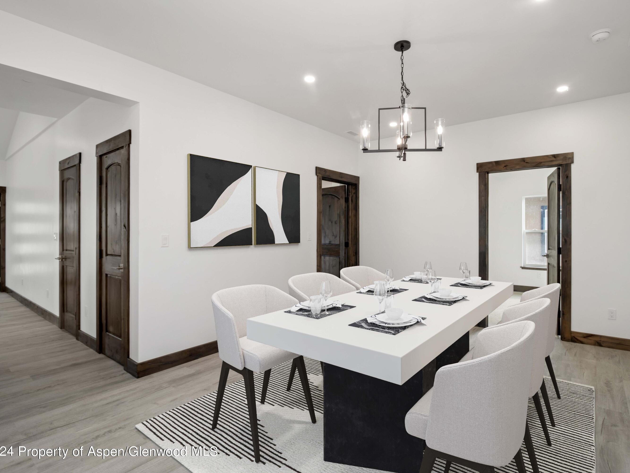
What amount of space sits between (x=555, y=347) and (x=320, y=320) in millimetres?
3285

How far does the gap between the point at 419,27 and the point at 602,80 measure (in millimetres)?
2090

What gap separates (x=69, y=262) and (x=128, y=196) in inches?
71.3

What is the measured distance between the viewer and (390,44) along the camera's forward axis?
2.60m

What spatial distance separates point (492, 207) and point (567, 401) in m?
5.36

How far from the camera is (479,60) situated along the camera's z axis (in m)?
2.83

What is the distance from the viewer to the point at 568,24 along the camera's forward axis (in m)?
2.30

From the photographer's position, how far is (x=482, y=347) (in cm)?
156

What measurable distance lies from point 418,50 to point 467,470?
2.75 m

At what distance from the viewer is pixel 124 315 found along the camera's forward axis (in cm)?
308

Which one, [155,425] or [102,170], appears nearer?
[155,425]

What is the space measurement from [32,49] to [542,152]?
4.70 metres

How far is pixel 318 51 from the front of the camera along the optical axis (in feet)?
8.96

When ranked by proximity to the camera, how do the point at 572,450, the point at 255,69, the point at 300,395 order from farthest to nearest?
the point at 255,69, the point at 300,395, the point at 572,450

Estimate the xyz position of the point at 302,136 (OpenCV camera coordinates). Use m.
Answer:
(-0.15, -1.27, 4.49)

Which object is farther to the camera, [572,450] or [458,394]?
[572,450]

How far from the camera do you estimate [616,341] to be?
11.5 ft

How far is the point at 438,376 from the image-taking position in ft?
3.84

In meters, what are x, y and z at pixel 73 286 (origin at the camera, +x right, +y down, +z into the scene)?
(-2.72, 0.57, 4.11)

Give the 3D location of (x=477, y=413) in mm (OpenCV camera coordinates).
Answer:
(516, 562, 1107)

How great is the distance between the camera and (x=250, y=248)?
3.84m

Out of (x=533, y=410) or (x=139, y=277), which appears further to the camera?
(x=139, y=277)

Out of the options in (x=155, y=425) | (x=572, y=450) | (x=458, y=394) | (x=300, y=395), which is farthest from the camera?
(x=300, y=395)
